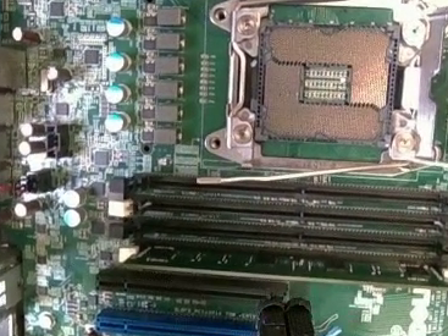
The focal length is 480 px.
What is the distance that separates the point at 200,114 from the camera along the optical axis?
21.8cm

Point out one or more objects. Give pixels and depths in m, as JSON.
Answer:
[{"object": "ram", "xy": [281, 267], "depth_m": 0.205}]

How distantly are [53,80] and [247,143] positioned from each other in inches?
3.52

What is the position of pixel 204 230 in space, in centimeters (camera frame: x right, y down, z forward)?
(-0.9, 2.8, 22.0)

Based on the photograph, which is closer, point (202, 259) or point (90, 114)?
point (202, 259)

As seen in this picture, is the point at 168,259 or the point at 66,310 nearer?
the point at 168,259

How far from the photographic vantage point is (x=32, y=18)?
8.86 inches

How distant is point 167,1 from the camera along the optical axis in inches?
8.43

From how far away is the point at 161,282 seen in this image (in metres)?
0.219

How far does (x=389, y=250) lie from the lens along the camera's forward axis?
0.209m

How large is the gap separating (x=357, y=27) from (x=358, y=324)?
0.133m

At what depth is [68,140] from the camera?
0.228 metres

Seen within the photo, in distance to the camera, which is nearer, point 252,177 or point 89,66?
point 252,177

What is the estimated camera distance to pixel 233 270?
0.194m

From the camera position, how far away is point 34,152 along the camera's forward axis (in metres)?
0.224

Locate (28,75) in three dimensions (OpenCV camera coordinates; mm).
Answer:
(-91, -43, 229)

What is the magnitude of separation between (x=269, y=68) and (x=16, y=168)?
0.424ft
